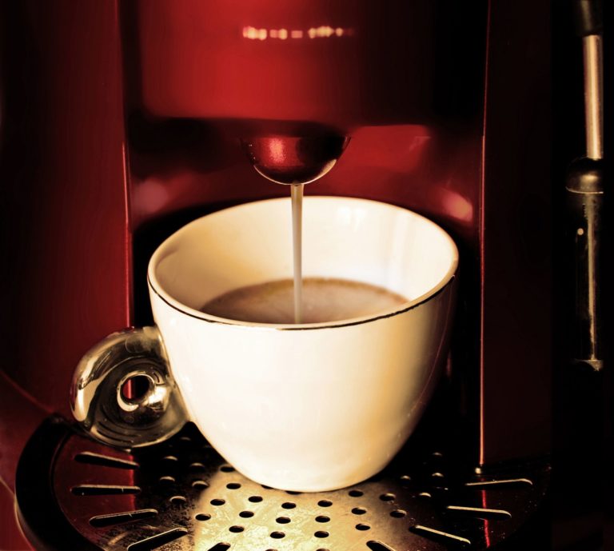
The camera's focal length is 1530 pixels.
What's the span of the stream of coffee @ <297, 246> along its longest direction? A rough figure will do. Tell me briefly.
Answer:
My estimate is 33 mm.
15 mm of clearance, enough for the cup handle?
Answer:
no
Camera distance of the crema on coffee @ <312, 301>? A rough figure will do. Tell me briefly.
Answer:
I'd estimate 393 mm.
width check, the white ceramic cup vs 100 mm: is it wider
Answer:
no
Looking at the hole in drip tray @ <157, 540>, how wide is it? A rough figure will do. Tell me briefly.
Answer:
Roughly 3 mm.
